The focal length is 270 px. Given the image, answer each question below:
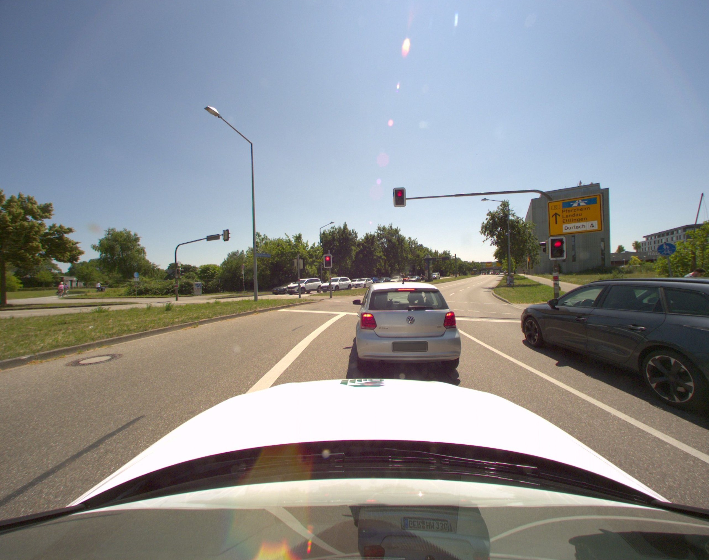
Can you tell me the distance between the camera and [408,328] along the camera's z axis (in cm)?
401

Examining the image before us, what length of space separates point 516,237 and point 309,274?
32.1 metres

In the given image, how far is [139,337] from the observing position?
731 cm

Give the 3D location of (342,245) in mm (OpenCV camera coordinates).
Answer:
(-2041, -5673, 44751)

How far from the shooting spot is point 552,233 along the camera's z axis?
37.2 ft

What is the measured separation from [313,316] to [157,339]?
4.97 meters

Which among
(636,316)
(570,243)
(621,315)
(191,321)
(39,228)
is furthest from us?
(570,243)

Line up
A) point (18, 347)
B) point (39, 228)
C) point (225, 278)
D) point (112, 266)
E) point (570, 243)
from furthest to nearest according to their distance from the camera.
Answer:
point (570, 243), point (112, 266), point (225, 278), point (39, 228), point (18, 347)

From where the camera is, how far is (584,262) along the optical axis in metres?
75.3

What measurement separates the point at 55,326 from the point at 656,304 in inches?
557

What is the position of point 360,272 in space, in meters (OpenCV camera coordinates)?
(1.29, -1.67, 62.19)

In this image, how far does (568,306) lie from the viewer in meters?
4.72

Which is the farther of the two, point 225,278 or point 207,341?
point 225,278

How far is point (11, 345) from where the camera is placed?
6.08 metres

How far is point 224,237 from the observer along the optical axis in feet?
75.6

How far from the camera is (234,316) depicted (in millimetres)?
10871

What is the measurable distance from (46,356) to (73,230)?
95.6 ft

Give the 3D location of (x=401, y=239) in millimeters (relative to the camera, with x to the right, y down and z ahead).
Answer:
(10621, -9236, 60847)

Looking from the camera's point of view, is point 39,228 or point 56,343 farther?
point 39,228

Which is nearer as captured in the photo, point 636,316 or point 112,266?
point 636,316

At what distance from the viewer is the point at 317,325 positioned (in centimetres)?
874

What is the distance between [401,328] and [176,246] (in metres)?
28.3

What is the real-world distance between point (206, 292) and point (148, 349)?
32130 mm
